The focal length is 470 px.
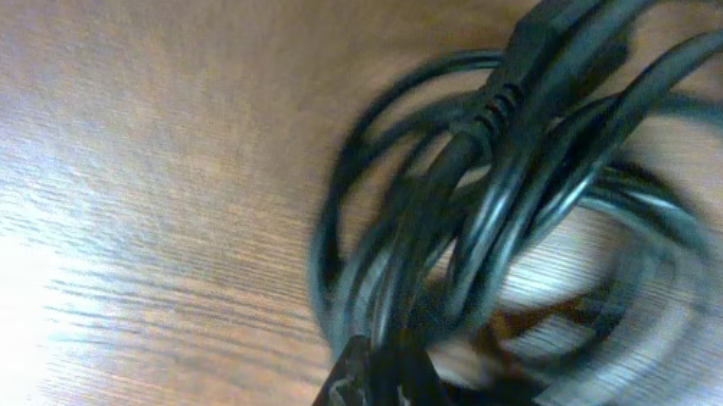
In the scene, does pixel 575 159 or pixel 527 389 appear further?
pixel 527 389

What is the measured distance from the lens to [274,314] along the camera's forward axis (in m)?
0.175

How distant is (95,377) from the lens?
0.188 m

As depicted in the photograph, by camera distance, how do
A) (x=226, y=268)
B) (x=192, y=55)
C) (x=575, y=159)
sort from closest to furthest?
1. (x=575, y=159)
2. (x=192, y=55)
3. (x=226, y=268)

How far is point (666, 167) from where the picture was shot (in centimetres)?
14.9

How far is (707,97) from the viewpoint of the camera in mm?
142

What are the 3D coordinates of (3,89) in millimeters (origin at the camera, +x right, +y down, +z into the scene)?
(-116, -37, 159)

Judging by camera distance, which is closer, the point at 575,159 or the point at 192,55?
the point at 575,159

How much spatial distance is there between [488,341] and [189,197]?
0.118 meters

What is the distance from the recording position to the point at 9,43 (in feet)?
0.506

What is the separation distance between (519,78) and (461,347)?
9.9cm

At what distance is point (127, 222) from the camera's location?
16.9 cm

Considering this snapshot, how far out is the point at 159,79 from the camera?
154mm

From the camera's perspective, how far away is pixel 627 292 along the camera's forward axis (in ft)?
0.528

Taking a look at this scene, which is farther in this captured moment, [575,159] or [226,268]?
[226,268]

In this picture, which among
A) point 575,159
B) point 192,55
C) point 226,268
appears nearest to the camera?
point 575,159

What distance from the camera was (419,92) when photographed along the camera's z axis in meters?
0.149

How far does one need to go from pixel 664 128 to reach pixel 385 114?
3.61 inches

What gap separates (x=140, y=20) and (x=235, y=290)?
9.5 centimetres

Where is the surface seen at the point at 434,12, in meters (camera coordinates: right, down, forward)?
(0.023, -0.059, 0.142)

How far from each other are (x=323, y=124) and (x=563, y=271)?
0.098 meters

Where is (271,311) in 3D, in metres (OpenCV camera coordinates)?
(-0.033, 0.040, 0.175)

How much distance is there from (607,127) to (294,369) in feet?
0.453
